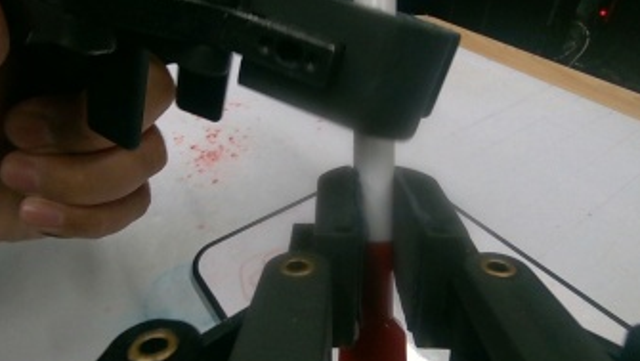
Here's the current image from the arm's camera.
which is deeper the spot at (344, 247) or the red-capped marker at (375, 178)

the red-capped marker at (375, 178)

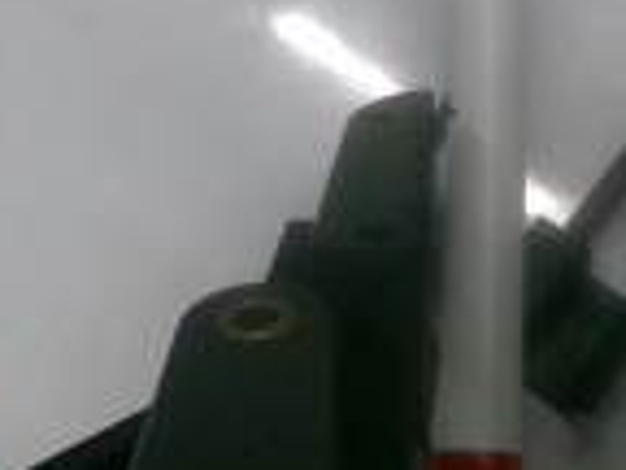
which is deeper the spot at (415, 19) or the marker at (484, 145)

the spot at (415, 19)

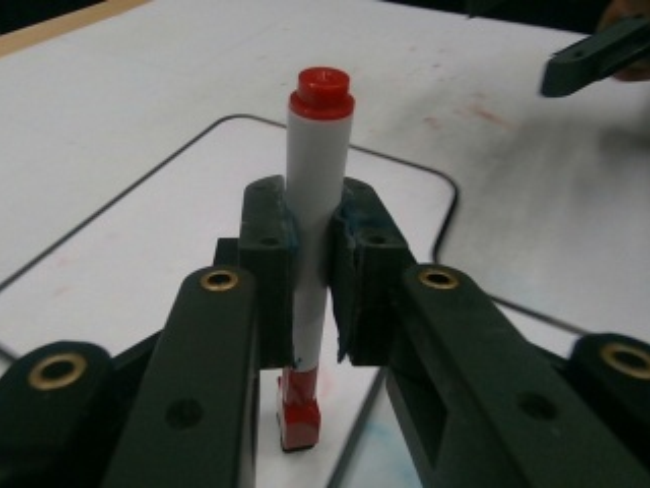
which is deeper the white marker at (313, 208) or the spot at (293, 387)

the spot at (293, 387)

